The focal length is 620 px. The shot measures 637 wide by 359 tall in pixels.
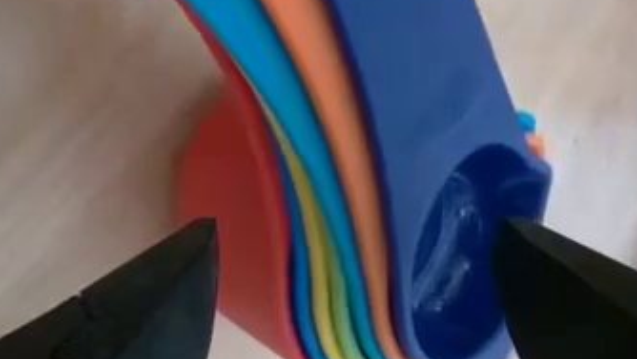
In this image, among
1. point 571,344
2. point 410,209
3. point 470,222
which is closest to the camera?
point 571,344

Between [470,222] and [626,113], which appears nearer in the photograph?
[470,222]

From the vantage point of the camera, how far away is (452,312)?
12.5 cm

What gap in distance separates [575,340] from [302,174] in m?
0.046

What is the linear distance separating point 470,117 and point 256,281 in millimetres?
53

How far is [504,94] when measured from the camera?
0.122 metres

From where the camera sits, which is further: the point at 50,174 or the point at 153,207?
the point at 153,207

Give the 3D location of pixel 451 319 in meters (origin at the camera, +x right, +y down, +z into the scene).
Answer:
(0.026, 0.027, 0.125)

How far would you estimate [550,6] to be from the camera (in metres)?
0.282

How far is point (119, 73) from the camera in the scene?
143 mm

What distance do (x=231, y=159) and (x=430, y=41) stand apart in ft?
0.190

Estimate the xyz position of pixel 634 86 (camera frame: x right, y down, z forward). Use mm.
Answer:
(189, -56, 373)

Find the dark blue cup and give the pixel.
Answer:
(447, 188)

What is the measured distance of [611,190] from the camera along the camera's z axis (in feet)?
1.238

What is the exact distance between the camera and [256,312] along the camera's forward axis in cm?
13.0

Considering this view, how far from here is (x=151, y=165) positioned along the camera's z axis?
15.4 cm

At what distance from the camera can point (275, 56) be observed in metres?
0.093
